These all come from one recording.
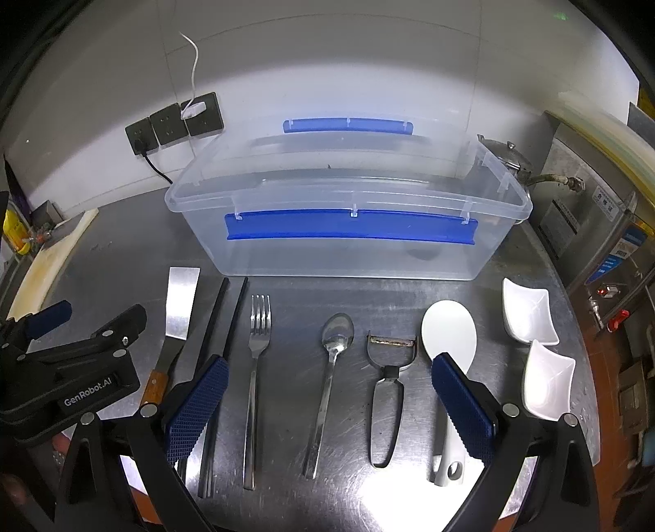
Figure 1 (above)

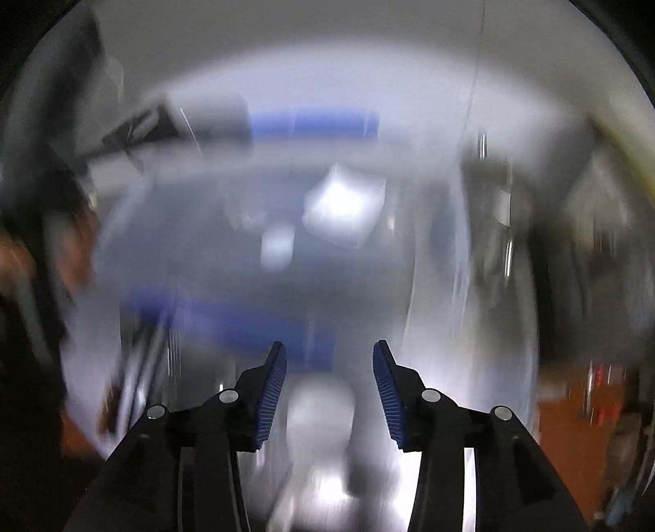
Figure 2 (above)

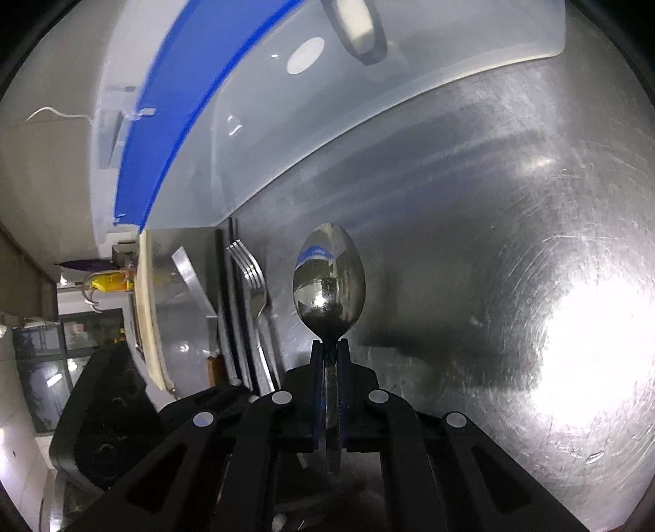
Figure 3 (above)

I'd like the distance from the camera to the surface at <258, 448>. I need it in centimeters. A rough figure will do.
5 cm.
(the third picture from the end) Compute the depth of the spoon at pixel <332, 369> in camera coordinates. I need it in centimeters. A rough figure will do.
23 cm.
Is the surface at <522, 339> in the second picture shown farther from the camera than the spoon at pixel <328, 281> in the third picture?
Yes.
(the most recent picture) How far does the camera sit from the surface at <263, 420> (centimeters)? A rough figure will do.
6 cm.
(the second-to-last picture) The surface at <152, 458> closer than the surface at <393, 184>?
Yes.
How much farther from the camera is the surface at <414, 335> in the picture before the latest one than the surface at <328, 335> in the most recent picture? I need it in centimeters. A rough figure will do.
14 cm.
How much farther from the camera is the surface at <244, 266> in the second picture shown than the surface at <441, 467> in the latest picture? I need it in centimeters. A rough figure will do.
26 cm.
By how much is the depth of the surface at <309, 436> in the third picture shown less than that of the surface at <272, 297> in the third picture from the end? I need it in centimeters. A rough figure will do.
22 cm.
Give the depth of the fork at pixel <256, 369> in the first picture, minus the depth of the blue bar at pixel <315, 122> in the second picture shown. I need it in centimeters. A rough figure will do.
-8 cm.
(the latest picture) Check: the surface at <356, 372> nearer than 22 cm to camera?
Yes.
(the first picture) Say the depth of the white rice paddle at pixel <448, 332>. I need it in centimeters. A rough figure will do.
24 cm.
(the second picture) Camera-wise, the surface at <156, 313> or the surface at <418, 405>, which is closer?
The surface at <418, 405>.
